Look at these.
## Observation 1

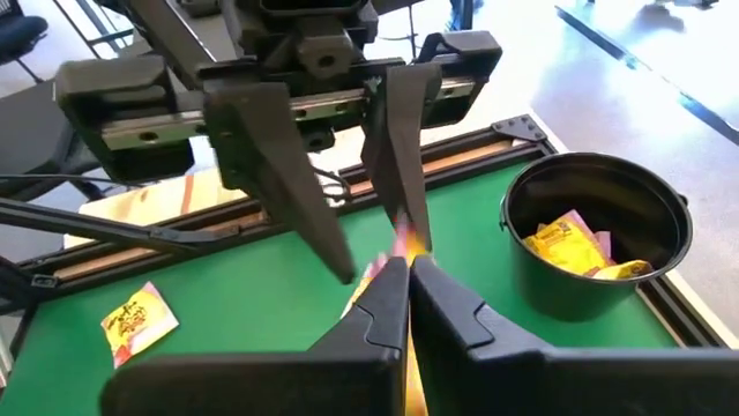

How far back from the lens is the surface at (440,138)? 22.8 inches
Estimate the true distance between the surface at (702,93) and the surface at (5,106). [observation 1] 119.3 inches
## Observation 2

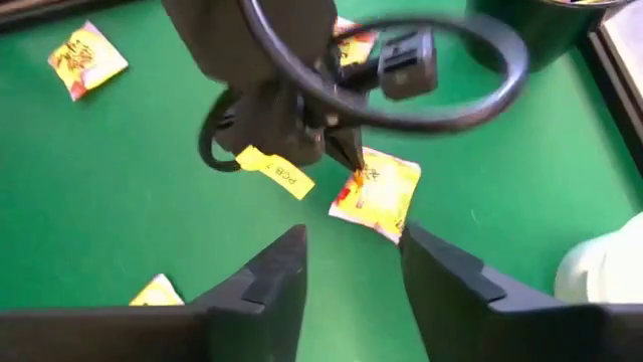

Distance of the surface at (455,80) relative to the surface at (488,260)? 7.6 inches
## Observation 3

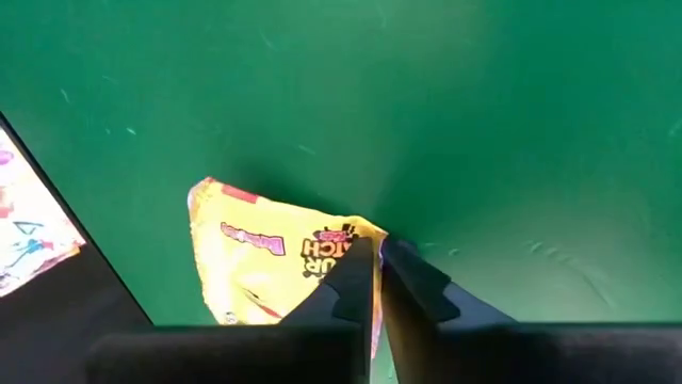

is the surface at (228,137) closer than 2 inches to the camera no
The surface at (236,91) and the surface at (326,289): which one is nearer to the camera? the surface at (326,289)
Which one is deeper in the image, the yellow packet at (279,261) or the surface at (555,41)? the yellow packet at (279,261)
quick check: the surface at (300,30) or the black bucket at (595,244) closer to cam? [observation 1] the surface at (300,30)
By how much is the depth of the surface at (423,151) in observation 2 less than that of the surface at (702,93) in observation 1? 58.4 inches
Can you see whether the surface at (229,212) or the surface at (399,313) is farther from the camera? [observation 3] the surface at (229,212)
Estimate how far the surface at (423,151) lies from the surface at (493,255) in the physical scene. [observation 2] 4.8 inches
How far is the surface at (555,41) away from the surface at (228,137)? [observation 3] 3.5 inches
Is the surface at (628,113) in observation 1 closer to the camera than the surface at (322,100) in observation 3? no
